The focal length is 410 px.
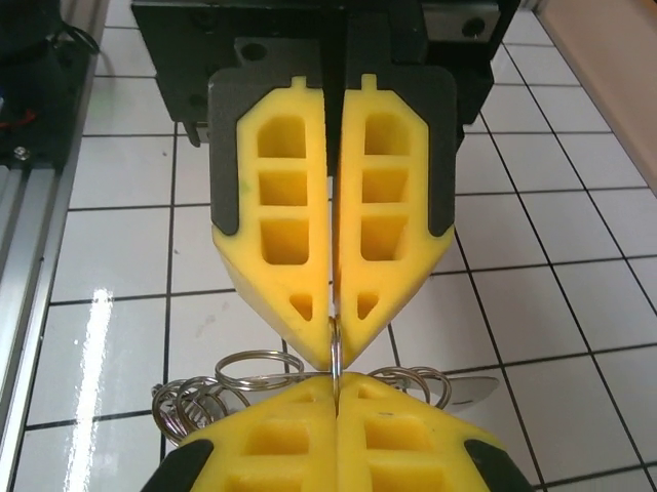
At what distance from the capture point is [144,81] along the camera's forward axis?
49.7 cm

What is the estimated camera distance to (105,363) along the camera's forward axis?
0.331 m

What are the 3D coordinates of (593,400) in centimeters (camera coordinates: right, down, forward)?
(24.8, 14.0, 37.5)

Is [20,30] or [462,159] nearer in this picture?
[20,30]

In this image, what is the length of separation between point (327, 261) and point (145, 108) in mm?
475

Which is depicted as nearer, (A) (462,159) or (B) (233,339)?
(B) (233,339)

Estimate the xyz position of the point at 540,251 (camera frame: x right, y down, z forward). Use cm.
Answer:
(23.9, 0.2, 45.3)

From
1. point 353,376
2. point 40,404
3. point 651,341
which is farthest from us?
point 651,341

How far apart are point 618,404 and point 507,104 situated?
40.8 cm

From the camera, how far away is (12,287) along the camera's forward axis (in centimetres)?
35.0

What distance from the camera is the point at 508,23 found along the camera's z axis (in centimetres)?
11.1

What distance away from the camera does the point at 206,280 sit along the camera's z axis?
1.246 ft

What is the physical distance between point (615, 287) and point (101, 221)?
1.792 ft

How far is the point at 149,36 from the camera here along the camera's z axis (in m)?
0.102

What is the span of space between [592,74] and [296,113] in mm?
753

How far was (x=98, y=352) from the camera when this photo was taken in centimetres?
33.5

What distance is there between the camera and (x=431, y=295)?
0.406 m
